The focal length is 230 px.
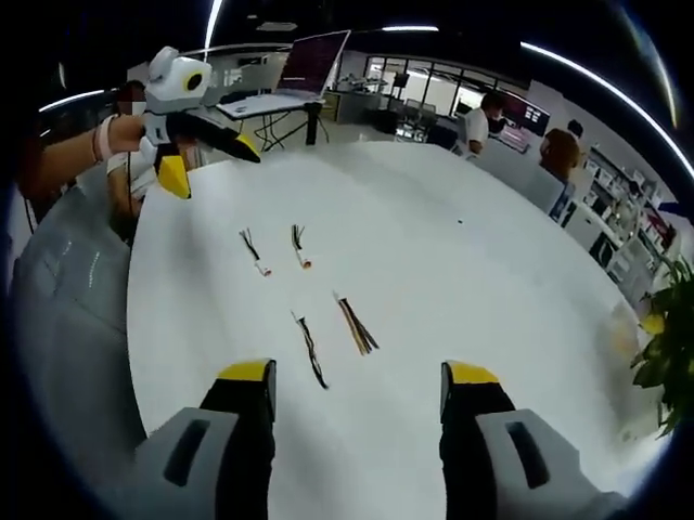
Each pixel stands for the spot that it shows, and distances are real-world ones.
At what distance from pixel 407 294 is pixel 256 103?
0.642 m

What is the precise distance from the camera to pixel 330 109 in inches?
163.46

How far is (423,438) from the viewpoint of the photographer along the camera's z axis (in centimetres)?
15.7

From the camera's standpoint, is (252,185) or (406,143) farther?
(406,143)

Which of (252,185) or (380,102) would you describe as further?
(380,102)

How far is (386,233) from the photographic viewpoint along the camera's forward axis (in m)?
0.361

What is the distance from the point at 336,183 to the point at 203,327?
37.8 centimetres

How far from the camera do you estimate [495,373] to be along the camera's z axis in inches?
8.26

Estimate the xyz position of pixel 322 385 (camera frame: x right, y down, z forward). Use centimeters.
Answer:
(-2.9, 11.0, 18.5)

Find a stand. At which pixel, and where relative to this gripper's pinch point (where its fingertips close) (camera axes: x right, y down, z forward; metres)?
[311,125], offset (-0.170, -0.567, 0.591)

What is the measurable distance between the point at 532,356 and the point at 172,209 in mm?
651

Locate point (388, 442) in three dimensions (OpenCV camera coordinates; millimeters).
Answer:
(29, 156, 153)

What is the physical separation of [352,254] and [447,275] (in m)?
0.141

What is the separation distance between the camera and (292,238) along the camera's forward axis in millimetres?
317

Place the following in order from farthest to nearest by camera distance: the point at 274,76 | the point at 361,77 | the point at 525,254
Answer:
the point at 361,77, the point at 274,76, the point at 525,254

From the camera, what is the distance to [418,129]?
4.594 metres

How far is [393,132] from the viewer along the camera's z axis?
441.8cm

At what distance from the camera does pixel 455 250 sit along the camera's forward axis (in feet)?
1.190
